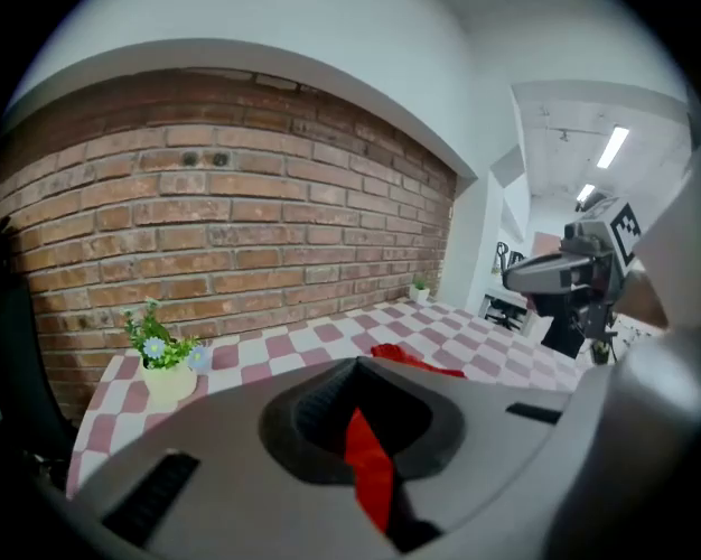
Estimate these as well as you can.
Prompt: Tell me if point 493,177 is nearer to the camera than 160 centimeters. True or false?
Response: true

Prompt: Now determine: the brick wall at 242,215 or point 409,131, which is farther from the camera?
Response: point 409,131

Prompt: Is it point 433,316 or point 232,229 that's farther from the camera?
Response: point 433,316

